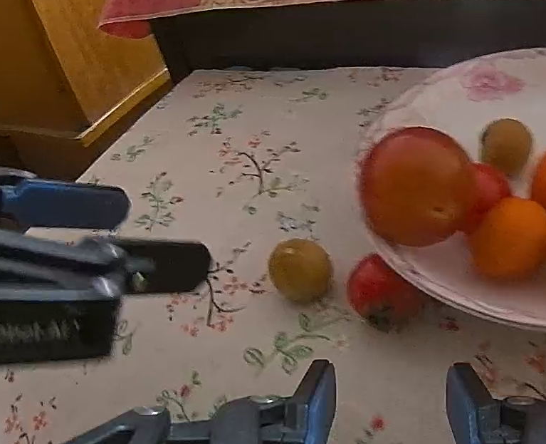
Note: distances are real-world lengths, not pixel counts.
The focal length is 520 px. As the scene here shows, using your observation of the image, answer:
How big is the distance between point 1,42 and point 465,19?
0.784 m

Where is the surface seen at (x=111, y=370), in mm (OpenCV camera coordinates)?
(-76, 66, 229)

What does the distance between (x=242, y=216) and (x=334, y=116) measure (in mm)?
93

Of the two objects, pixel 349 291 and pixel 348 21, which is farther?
pixel 348 21

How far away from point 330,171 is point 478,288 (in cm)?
12.3

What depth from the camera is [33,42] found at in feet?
2.368

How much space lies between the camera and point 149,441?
0.263ft

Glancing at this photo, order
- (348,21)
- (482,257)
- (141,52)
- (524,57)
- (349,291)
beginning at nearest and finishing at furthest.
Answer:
(482,257) < (349,291) < (524,57) < (348,21) < (141,52)

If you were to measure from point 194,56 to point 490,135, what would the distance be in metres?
0.301

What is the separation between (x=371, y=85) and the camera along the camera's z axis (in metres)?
0.337

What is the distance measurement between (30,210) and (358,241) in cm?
14.2

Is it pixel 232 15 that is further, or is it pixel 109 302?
pixel 232 15

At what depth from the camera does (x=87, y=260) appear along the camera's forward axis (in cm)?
13.9

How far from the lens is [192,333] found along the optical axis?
0.230 metres

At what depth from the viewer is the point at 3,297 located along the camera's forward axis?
10.3cm

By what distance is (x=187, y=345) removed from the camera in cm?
22.6

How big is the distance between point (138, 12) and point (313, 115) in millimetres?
187

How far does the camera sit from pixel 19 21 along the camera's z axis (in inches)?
27.76

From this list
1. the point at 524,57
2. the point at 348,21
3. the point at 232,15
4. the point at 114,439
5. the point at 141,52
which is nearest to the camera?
the point at 114,439

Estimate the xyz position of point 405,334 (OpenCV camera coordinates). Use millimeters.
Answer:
(50, 43, 194)

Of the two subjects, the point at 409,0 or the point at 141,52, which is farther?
the point at 141,52

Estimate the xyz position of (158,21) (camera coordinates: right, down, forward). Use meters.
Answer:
(-0.106, -0.173, 0.436)

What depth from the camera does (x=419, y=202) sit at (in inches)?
6.85
